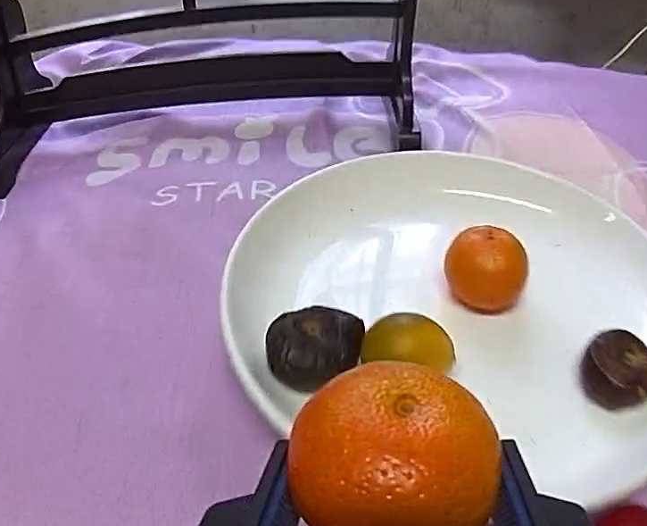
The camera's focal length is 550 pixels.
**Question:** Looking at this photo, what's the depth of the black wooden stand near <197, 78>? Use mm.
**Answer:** Close to 436mm.

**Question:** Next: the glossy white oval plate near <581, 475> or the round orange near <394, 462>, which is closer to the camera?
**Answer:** The round orange, it seems.

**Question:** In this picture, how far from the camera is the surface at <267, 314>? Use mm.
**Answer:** Estimated at 276mm.

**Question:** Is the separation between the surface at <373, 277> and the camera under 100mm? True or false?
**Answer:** false

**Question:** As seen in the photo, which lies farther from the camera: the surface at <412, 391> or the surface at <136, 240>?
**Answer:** Farther: the surface at <136, 240>

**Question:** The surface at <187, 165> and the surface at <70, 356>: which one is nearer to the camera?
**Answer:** The surface at <70, 356> is in front.

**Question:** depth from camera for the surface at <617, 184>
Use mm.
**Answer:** It's about 379mm away.

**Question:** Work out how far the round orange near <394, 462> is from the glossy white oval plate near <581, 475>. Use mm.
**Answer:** Looks like 166mm.

